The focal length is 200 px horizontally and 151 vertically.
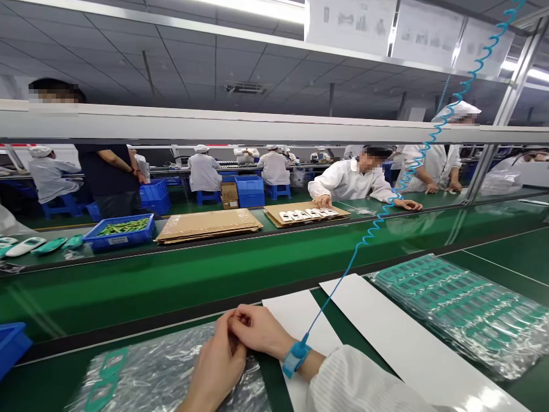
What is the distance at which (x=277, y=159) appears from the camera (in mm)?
3431

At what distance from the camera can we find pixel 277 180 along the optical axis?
3717 millimetres

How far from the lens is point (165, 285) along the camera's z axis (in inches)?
20.42

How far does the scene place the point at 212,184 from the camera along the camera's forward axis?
3658 mm

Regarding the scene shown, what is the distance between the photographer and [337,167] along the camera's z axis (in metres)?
1.283

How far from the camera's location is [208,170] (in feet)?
11.537

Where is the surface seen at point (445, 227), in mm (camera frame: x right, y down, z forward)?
(1708, 282, 1829)

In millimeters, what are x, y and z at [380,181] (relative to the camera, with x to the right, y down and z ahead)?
(786, -246, 1401)

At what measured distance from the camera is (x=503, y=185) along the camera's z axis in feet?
4.770

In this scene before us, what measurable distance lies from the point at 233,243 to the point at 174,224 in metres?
0.302

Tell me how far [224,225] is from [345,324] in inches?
25.09

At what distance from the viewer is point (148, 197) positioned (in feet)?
10.218

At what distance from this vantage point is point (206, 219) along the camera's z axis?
95.0 centimetres

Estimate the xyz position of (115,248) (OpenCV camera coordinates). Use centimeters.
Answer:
(-56.3, 20.3, 76.3)
